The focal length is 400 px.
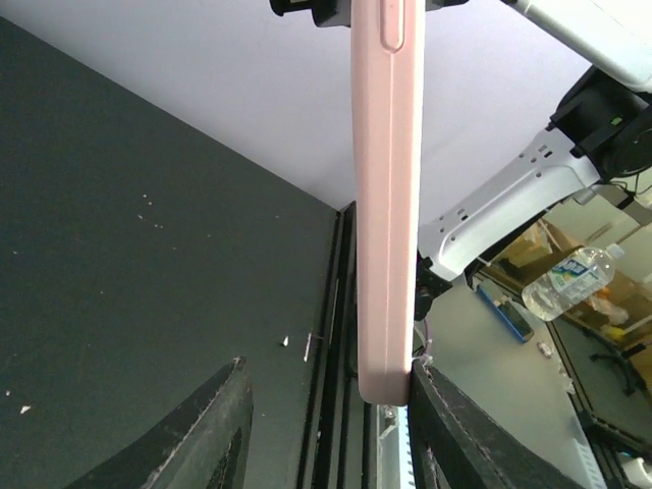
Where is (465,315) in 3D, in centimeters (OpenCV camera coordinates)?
(25.8, 12.7, 74.9)

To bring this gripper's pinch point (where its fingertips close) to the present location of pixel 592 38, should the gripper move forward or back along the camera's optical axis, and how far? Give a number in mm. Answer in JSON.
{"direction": "forward", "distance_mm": 199}

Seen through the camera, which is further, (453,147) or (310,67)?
(453,147)

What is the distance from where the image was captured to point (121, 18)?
63.5cm

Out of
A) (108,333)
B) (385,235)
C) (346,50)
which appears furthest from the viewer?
(346,50)

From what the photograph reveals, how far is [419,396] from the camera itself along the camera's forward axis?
0.083m

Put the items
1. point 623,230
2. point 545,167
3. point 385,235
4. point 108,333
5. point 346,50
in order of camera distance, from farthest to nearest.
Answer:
point 623,230 → point 346,50 → point 545,167 → point 108,333 → point 385,235

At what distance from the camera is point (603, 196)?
74.2 cm

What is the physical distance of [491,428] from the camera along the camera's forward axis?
6.2cm

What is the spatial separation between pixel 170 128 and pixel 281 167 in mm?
212

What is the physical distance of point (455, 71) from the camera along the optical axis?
65.6cm

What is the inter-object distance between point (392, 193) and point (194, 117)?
729 mm

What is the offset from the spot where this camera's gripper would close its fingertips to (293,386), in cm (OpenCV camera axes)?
(-3.8, 12.2, 35.0)

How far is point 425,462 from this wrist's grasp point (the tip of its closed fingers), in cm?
2.6

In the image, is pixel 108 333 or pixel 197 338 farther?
pixel 197 338

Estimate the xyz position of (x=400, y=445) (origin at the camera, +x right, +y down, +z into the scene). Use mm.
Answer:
(86, 230, 463)

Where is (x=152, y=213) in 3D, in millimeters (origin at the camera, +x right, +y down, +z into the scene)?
(-220, -43, 502)

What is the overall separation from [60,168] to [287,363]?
353 mm

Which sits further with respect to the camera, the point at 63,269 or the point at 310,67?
the point at 310,67

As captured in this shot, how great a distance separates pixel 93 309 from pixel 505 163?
701 millimetres

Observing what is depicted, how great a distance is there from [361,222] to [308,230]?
1.921ft

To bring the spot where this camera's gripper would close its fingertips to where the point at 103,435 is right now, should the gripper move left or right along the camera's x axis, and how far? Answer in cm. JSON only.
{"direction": "left", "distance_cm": 17.9}

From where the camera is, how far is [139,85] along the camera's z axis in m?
0.693

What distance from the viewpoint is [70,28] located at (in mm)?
645

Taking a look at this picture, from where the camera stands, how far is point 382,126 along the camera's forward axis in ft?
0.240

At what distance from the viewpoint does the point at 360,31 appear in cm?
6.9

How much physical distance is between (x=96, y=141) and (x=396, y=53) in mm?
575
